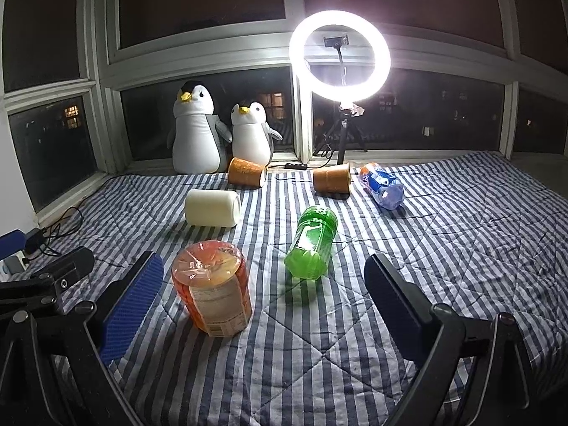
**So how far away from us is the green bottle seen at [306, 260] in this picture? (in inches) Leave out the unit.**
13.4

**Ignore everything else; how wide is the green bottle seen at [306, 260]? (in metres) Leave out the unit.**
0.058

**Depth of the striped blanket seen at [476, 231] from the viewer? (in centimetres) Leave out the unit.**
37.6

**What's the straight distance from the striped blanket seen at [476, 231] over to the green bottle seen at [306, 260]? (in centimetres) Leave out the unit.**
36.6

